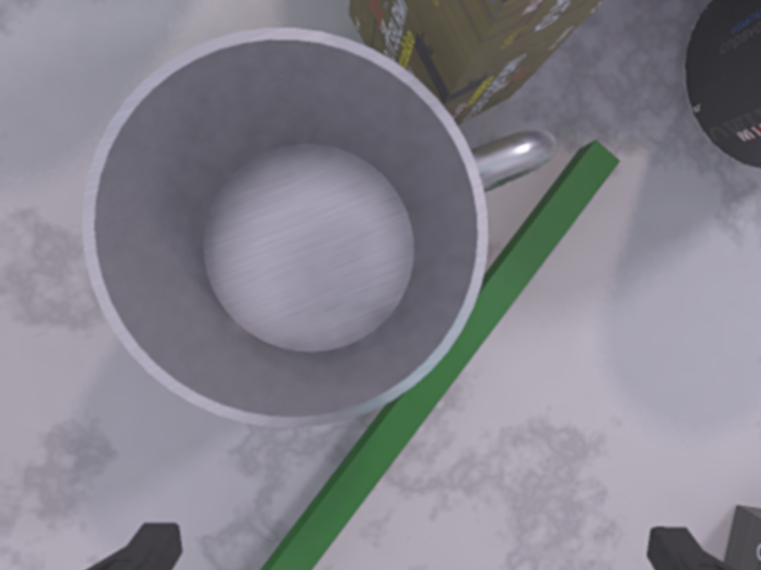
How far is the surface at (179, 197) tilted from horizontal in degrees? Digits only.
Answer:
85
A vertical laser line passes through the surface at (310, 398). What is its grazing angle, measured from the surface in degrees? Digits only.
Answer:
4
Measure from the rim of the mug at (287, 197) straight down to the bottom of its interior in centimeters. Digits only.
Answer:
7
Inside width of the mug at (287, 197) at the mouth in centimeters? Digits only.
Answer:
8
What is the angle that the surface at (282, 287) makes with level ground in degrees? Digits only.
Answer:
0
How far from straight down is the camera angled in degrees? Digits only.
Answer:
4
